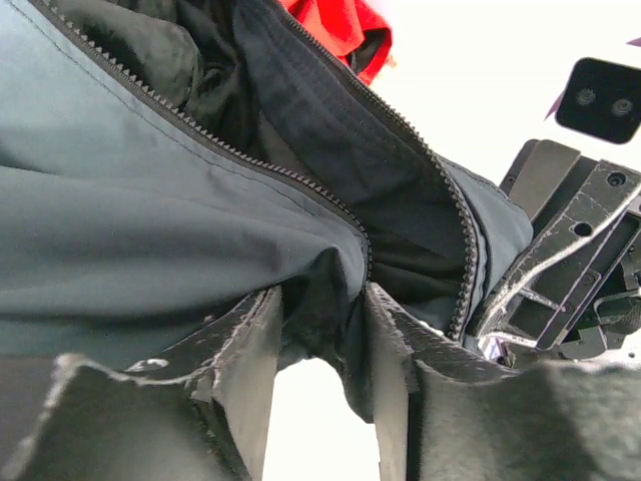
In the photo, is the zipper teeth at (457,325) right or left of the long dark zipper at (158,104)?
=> Right.
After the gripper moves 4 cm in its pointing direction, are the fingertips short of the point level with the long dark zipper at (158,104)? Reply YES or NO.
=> YES.
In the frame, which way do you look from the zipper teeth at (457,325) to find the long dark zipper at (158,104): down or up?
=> Up.
